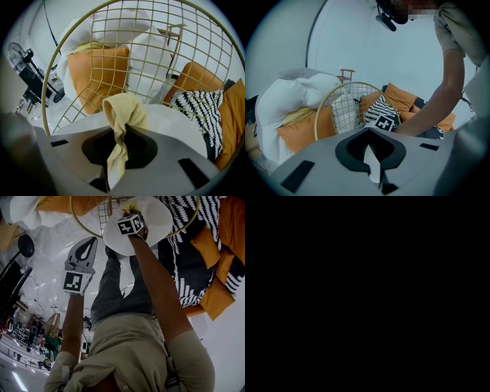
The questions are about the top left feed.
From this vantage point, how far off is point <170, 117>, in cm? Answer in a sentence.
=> Point <170, 117> lies at roughly 11.8 cm from the camera.
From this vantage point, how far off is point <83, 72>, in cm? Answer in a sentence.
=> Point <83, 72> lies at roughly 26.5 cm from the camera.
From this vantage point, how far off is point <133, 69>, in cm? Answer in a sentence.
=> Point <133, 69> lies at roughly 36.4 cm from the camera.
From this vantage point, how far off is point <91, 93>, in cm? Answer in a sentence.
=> Point <91, 93> lies at roughly 33.9 cm from the camera.
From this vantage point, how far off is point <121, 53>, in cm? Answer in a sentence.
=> Point <121, 53> lies at roughly 26.1 cm from the camera.
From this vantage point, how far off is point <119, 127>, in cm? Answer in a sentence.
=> Point <119, 127> lies at roughly 9.2 cm from the camera.
